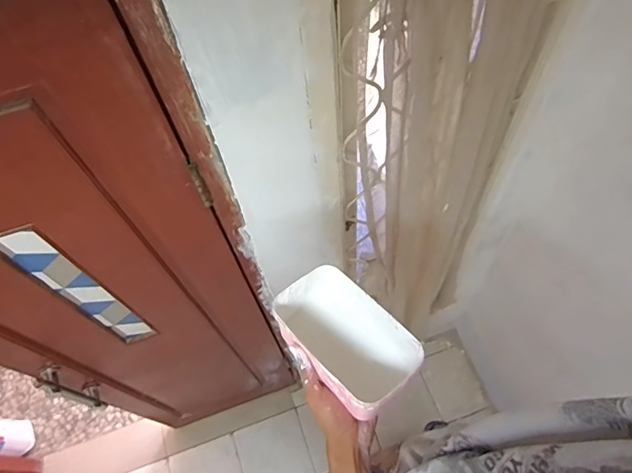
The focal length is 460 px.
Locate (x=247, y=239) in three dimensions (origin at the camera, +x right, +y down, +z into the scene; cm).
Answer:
(-14.0, 0.6, 94.3)

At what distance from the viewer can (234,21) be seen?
53.2cm

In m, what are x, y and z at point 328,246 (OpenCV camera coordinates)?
(0.029, 0.023, 1.078)

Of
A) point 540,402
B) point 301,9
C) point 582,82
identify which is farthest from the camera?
point 540,402

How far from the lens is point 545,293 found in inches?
50.57

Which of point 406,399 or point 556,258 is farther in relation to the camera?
point 406,399

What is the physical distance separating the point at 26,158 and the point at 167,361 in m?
1.202

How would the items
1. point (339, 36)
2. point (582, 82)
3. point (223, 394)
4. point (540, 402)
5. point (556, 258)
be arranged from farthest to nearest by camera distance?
point (223, 394) > point (540, 402) > point (556, 258) > point (582, 82) > point (339, 36)

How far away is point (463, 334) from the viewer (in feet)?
7.223

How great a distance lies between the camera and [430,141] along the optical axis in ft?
2.783

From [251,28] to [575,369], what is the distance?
4.006 feet

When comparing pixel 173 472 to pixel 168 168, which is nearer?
pixel 168 168

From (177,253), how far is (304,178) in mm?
308

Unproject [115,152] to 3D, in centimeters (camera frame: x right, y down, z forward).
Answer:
(-28.7, -12.0, 65.6)

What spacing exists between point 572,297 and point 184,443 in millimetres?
1710

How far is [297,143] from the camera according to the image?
2.466ft

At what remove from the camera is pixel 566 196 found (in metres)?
1.142

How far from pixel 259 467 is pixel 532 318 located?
1387mm

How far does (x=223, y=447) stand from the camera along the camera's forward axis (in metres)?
2.074

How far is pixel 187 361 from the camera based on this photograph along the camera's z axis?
5.739 ft

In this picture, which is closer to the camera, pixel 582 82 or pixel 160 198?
pixel 160 198

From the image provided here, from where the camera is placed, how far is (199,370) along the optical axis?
1.840 metres
